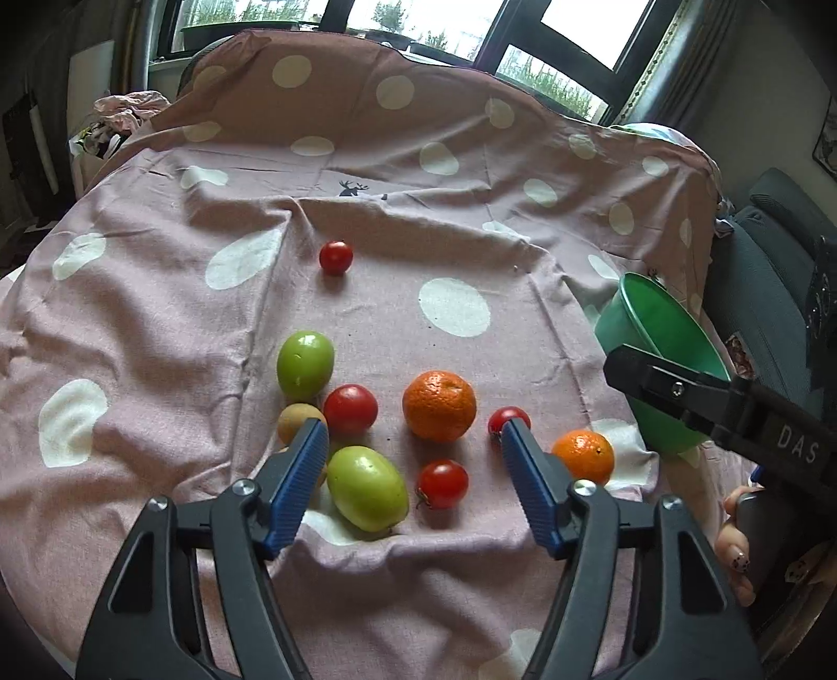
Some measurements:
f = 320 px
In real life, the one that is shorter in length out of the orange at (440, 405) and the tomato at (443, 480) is the tomato.
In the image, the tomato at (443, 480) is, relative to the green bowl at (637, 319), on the left.
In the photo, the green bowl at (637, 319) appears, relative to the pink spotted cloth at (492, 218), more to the right.
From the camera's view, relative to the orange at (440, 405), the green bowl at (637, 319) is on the right.
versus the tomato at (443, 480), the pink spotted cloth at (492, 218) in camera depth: farther
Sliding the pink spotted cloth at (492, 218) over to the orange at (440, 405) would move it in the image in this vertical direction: down.
